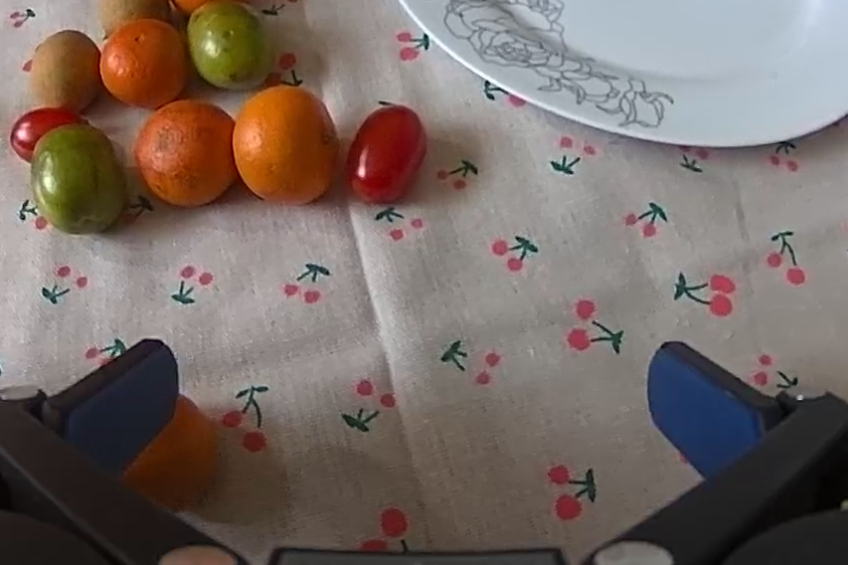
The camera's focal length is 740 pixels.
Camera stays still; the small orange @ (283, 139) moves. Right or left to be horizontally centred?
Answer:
right
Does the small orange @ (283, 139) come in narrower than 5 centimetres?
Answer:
Yes
